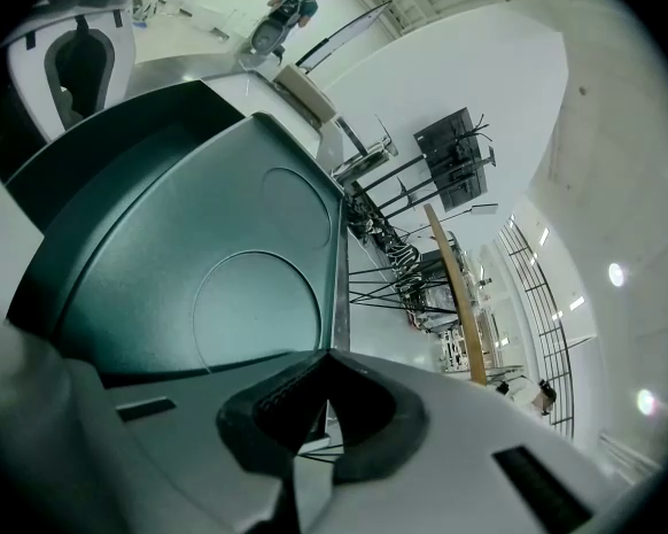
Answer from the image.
**what depth is the box at (204,268) at
Tell me briefly.**
The depth is 7.3 cm.

**Is the spot at (290,314) nearer the camera than the spot at (325,302), or is it the reverse? Tell me briefly.**
The spot at (290,314), I think.

**Where along the depth axis is the spot at (409,289), counting from the camera? Tell me briefly.**
Looks like 225.5 cm.

**Report the depth value at the spot at (463,175). Tell me briefly.**
Somewhere near 160.8 cm.

**Of the spot at (259,263) and the spot at (472,185), which is a longer way from the camera? Tell me briefly.**
The spot at (472,185) is deeper.

**Quick one: depth of the spot at (273,300)? Tell me briefly.**
Looks like 10.2 cm.

**I need the actual distance from the spot at (273,300) to the box at (204,268), not the on-screen one. Tell me briefly.**
Straight line: 4.4 cm.

